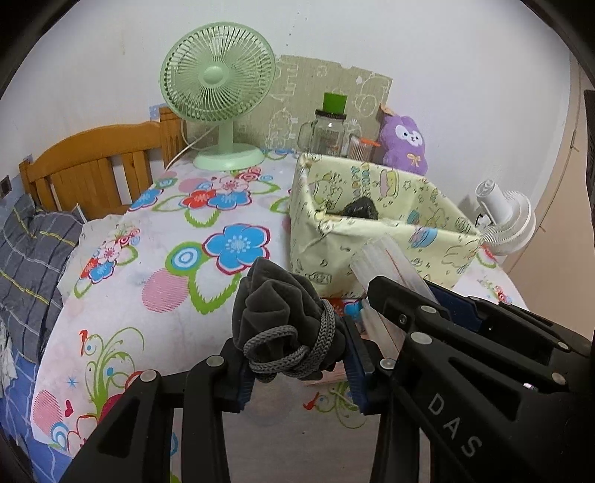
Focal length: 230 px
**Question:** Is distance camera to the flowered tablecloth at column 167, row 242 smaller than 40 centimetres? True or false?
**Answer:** True

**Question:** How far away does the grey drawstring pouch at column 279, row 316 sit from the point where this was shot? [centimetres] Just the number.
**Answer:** 8.3

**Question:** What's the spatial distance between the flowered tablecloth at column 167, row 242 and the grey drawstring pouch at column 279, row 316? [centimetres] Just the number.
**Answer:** 25.1

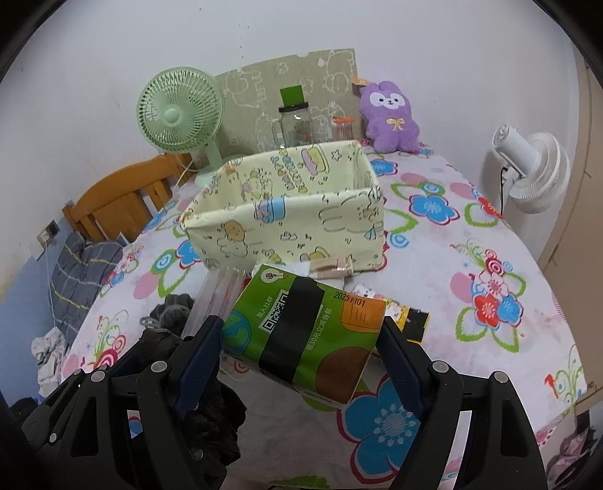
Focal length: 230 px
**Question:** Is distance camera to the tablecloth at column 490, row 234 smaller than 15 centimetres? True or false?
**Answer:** False

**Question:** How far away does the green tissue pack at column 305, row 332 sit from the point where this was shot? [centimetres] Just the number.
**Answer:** 10.2

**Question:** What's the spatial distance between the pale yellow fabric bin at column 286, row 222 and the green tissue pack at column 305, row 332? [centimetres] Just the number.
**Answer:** 12.1

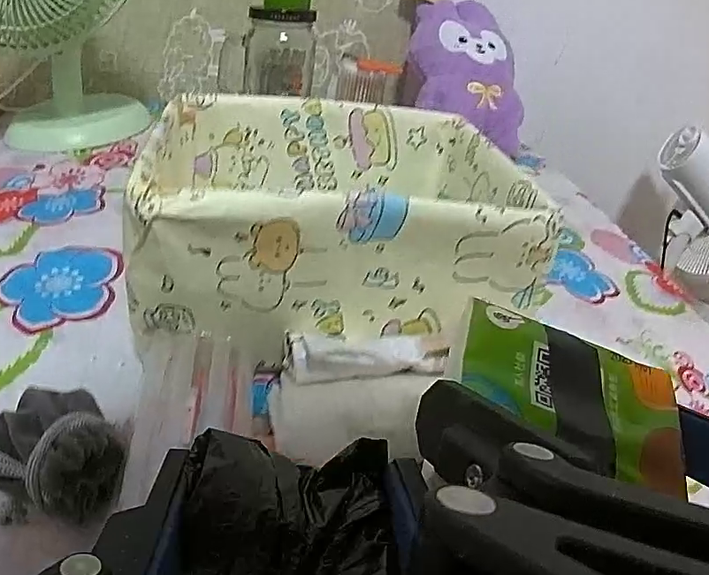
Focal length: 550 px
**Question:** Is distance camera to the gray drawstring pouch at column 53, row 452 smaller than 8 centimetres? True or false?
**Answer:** False

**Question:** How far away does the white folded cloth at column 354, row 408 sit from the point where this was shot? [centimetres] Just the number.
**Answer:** 20.2

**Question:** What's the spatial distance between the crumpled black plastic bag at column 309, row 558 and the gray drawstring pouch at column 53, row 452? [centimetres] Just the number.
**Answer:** 12.1

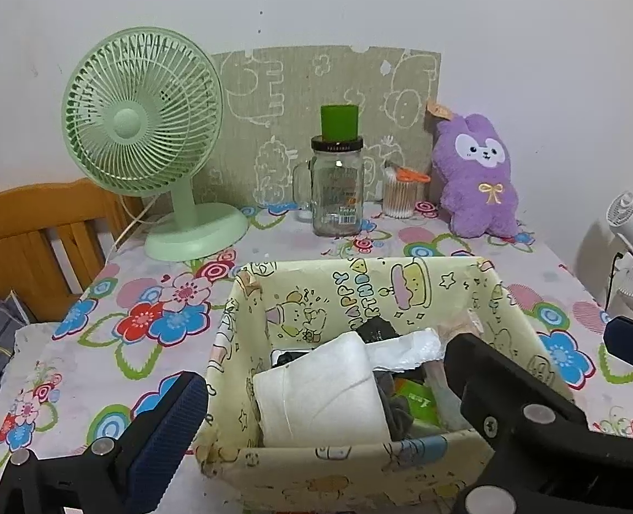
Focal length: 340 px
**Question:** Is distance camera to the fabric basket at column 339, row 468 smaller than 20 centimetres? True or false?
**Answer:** True

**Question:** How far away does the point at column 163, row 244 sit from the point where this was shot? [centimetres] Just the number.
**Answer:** 47.3

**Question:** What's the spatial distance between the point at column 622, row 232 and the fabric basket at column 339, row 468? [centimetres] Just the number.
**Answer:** 72.5

